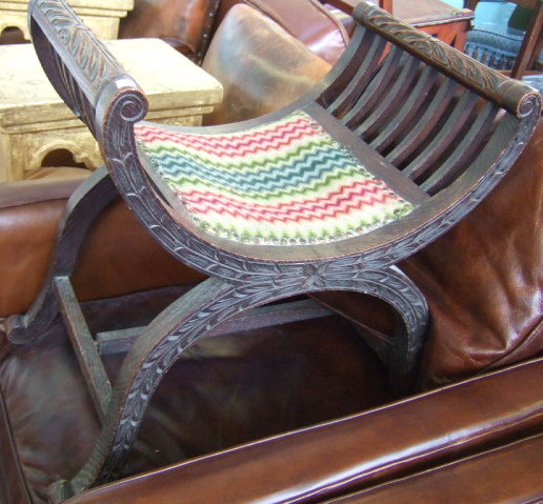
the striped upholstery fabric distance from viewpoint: 144 cm
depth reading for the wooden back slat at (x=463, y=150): 136 cm
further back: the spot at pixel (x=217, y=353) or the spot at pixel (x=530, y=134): The spot at pixel (x=217, y=353)
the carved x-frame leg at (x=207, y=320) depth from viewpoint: 129 cm
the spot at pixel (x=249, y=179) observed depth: 144 cm
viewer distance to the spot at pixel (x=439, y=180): 138 cm
